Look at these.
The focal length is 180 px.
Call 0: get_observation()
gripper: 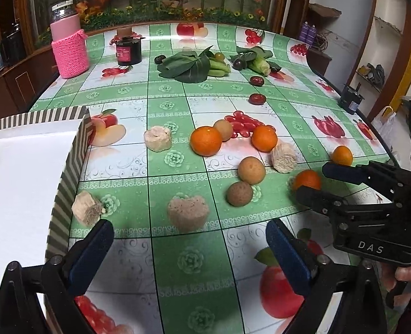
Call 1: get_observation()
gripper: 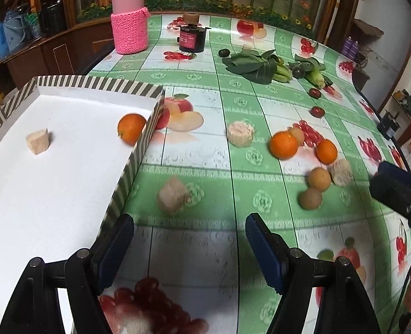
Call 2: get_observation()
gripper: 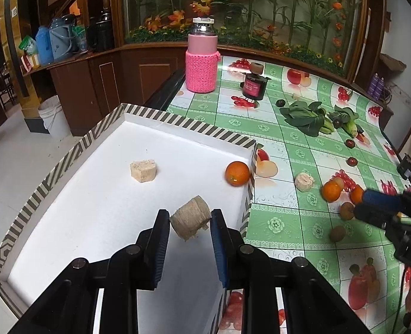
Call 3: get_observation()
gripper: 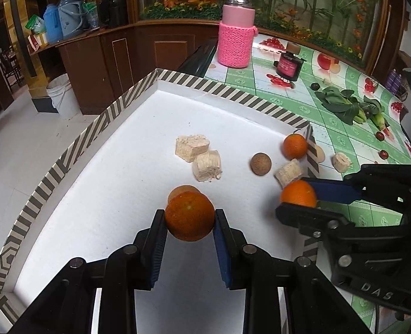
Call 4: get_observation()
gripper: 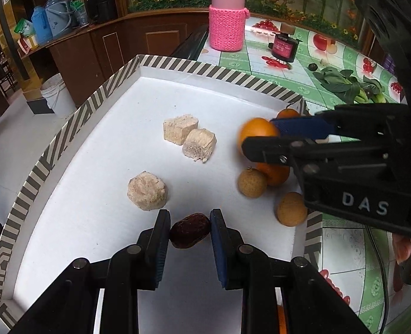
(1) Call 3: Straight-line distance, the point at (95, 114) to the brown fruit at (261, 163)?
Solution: Roughly 161.6cm.
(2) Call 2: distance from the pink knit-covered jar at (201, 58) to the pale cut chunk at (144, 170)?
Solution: Straight line: 29.0cm.
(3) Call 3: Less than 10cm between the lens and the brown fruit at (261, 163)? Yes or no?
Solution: no
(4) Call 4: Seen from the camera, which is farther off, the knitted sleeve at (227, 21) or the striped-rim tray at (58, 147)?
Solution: the knitted sleeve
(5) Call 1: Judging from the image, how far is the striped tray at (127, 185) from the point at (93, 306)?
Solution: That's roughly 10.2cm.
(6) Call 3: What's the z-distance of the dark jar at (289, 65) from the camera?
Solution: 33.8cm from the camera.
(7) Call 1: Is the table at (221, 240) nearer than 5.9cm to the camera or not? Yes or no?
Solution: no
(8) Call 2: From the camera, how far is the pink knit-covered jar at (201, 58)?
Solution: I'd estimate 35.1cm.
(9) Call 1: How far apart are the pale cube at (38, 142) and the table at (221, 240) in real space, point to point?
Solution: I get 20.5cm.
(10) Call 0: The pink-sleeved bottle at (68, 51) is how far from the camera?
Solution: Its depth is about 24.0cm.
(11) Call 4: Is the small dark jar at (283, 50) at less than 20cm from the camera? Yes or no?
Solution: no
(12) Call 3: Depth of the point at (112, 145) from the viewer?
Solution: Roughly 17.7cm from the viewpoint.
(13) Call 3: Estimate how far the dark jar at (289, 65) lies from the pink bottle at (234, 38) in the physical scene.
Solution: Estimated: 13.8cm.
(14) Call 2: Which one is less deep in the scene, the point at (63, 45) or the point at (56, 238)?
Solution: The point at (56, 238) is closer.
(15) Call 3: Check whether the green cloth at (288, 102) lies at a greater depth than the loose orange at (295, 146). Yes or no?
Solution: yes
